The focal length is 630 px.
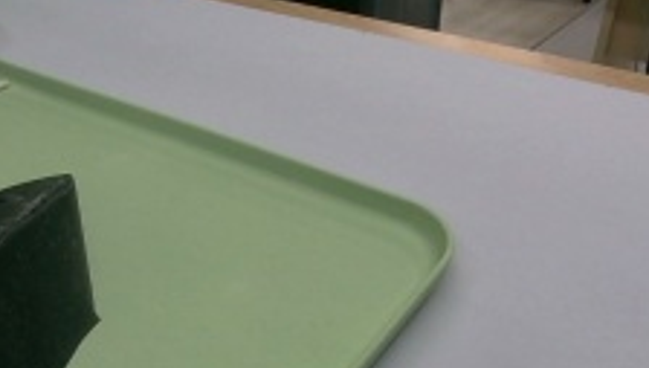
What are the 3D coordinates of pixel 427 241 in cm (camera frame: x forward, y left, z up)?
(26.9, -4.4, -2.5)

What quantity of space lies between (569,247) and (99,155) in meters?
0.242

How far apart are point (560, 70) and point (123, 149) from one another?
34.0 centimetres

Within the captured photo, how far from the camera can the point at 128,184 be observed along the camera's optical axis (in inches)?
12.46

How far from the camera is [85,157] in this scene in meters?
0.340

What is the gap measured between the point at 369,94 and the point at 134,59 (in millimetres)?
182

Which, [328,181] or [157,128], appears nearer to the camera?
[328,181]

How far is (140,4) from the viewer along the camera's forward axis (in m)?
0.610

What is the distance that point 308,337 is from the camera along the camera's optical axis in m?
0.225

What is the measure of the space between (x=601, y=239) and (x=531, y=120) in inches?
5.09

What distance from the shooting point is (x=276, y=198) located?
30.3 cm

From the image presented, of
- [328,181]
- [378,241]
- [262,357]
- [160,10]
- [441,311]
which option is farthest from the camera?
[160,10]

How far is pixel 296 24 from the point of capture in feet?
1.823

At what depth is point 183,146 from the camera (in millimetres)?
348

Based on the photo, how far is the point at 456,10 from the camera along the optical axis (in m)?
2.939

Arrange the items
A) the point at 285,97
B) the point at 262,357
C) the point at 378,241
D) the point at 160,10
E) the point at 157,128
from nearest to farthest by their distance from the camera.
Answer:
1. the point at 262,357
2. the point at 378,241
3. the point at 157,128
4. the point at 285,97
5. the point at 160,10

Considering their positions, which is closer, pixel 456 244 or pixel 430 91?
pixel 456 244

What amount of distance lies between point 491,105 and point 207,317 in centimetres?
25.4

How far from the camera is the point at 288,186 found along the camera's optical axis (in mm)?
313

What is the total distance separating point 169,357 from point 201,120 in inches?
7.85

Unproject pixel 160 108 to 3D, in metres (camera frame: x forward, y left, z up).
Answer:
(0.403, 0.102, 0.047)

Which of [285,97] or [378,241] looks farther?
[285,97]

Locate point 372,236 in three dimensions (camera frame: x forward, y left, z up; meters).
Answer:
(0.277, -0.021, -0.023)
